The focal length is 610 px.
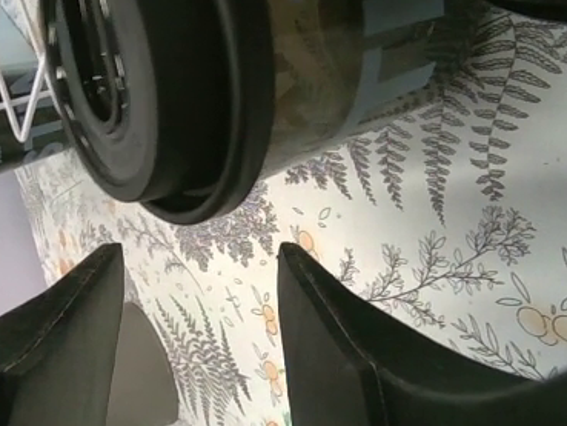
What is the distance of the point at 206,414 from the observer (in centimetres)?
42.6

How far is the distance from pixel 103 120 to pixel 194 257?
0.770ft

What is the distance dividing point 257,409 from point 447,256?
192 mm

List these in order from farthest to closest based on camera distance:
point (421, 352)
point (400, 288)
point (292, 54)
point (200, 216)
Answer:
point (400, 288) > point (200, 216) > point (292, 54) > point (421, 352)

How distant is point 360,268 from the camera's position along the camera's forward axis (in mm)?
249

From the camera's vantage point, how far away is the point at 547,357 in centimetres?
19.3

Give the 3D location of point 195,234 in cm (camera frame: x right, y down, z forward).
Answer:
(-5.3, 1.3, 36.1)

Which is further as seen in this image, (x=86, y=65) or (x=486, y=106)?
(x=486, y=106)

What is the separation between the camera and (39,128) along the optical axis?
42.0cm

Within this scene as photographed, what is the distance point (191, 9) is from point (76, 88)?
0.187 feet

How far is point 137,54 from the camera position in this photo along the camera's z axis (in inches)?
4.37

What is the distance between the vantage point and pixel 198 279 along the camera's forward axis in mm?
374

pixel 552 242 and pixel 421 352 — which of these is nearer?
pixel 421 352

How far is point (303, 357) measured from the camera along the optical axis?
0.369 feet

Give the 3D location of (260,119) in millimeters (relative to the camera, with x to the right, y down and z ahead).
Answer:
(-5, -18, 117)

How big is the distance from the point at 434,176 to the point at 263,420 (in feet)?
0.68

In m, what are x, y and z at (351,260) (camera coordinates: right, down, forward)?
(0.027, 0.019, 0.252)

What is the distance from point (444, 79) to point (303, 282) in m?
0.09

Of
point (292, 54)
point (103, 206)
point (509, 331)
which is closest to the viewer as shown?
point (292, 54)

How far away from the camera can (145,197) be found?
133mm

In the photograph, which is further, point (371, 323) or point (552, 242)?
point (552, 242)

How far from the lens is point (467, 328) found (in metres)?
0.21

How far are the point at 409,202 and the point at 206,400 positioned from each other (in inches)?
10.25
